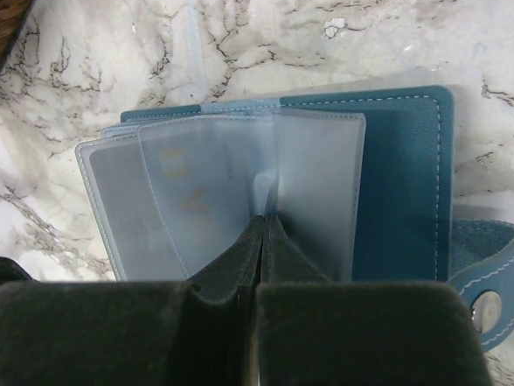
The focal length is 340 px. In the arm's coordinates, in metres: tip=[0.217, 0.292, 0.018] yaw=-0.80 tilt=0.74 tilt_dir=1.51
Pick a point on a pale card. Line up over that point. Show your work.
Pale card: at (187, 198)
Where the gripper would land: (273, 218)
Gap right in the picture ≈ -0.021 m
Gap up in the picture ≈ 0.016 m
Picture right, in the arm's axes = (cos(yaw), sin(yaw)) = (cos(-0.80), sin(-0.80)) = (0.697, -0.717)
Picture up, in the arm's axes = (-sin(yaw), cos(yaw)) = (0.717, 0.697)
Move = gap right * picture right + gap up * picture up = -0.021 * (0.697, -0.717) + 0.016 * (0.717, 0.697) = (-0.003, 0.026) m
Target = tip + move = (0.217, 0.292) + (-0.003, 0.026) = (0.214, 0.318) m
Distance to move = sqrt((-0.003)^2 + 0.026^2) = 0.026 m
Lined up before the move (within 0.02 m)? 0.026 >= 0.02, so no
